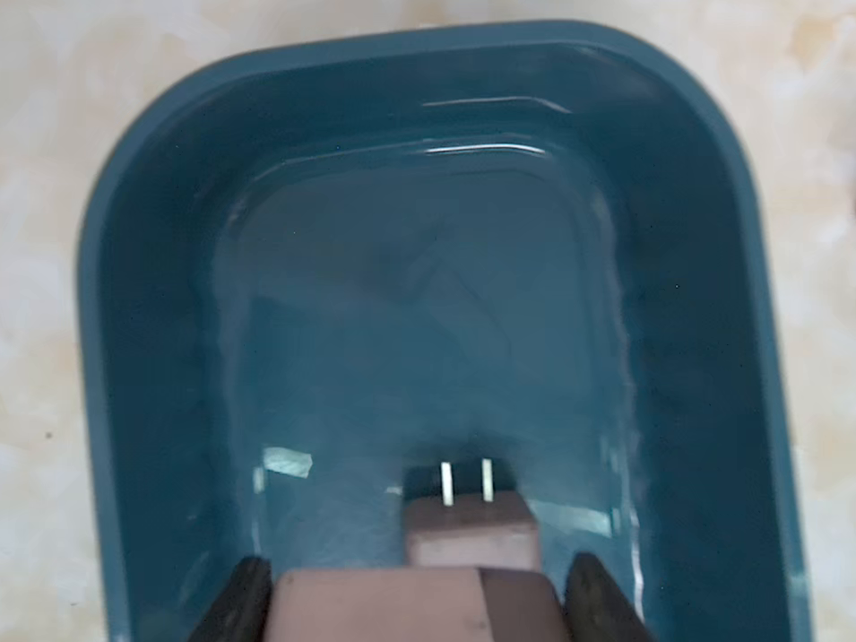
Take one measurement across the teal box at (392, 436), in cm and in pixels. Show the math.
Actual span ≈ 16.5 cm
Edges: (91, 463), (784, 401)
Apparent span = √((784 − 91)² + (463 − 401)²) = 696 px
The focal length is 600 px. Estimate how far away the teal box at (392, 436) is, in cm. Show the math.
Depth = focal length × actual span / apparent span = 600 × 16.5 / 696 = 14.2 cm
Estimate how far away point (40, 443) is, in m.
0.20
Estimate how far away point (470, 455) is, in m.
0.21
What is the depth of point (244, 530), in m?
0.20
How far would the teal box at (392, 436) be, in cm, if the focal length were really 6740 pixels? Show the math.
Depth = focal length × actual span / apparent span = 6740 × 16.5 / 696 = 159.8 cm
